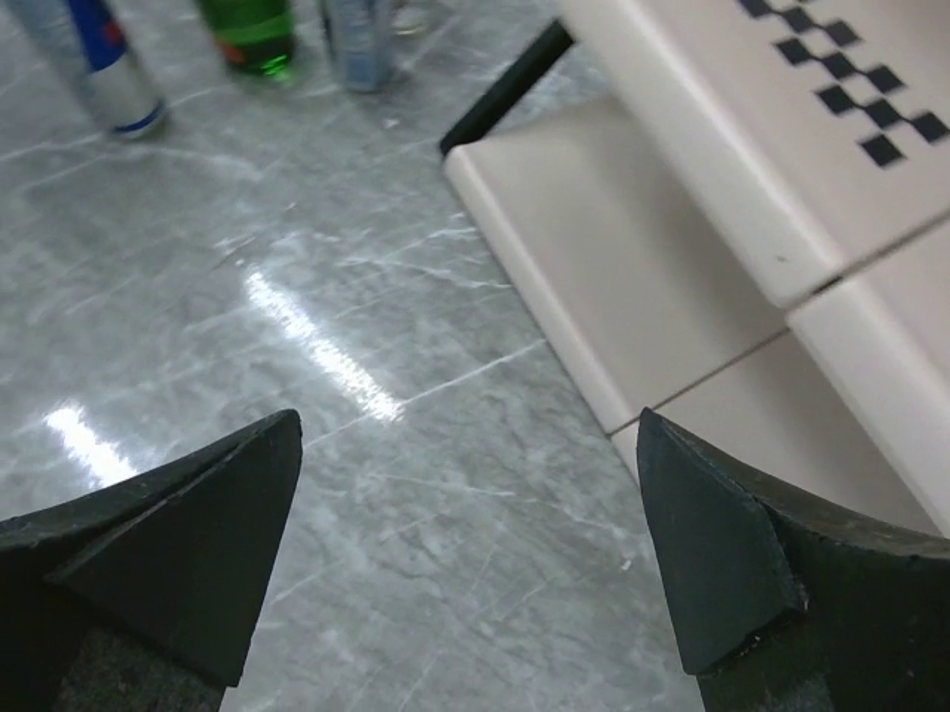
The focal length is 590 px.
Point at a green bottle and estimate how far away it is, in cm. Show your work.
Pixel: (253, 30)
Edge pixels: (214, 37), (293, 37)
Apparent size = 293 - 214 = 79 px
True size ≈ 5.5 cm
Depth = focal length · true size / apparent size = 590 · 5.5 / 79 = 41.1 cm
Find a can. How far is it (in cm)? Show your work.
Pixel: (77, 33)
Edge pixels: (61, 76), (123, 33)
Apparent size = √((123 - 61)² + (76 - 33)²) = 75 px
True size ≈ 4.7 cm
Depth = focal length · true size / apparent size = 590 · 4.7 / 75 = 37.0 cm
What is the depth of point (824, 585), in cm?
6.5
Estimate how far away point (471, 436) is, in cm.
38.4
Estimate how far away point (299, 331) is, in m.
0.395
